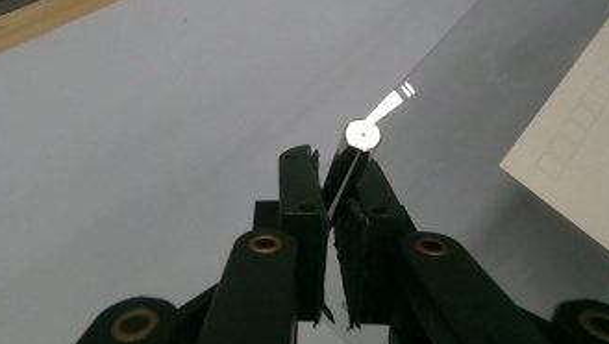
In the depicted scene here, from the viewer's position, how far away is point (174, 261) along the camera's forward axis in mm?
215

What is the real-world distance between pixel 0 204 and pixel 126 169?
7.5 centimetres

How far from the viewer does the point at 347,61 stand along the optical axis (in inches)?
11.53

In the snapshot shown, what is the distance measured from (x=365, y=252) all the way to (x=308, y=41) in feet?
0.823

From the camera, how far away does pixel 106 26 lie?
1.000 feet

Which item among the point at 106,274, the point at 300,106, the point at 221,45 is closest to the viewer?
the point at 106,274

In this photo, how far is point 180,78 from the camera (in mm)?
281

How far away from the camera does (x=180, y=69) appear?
28.5 cm

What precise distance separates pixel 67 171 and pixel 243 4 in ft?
0.614

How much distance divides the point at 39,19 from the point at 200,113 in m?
0.187

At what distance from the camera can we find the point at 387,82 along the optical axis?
0.284 meters

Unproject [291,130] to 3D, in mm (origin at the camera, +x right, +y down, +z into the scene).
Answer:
(-9, -27, 261)

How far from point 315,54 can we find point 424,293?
0.838 ft

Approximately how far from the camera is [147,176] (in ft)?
0.787

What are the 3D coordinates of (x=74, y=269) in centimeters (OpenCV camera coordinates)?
(-12.4, 5.2, 21.0)

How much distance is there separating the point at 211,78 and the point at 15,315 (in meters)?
0.183

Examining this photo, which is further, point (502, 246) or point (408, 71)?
point (408, 71)

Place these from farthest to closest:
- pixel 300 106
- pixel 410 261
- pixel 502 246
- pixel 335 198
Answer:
pixel 300 106 → pixel 502 246 → pixel 335 198 → pixel 410 261

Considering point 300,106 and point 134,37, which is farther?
point 134,37

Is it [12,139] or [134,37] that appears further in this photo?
[134,37]

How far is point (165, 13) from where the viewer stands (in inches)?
12.38

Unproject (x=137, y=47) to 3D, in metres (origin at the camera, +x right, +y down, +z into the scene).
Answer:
(-0.127, -0.095, 0.295)

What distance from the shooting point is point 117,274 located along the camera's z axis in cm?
21.0
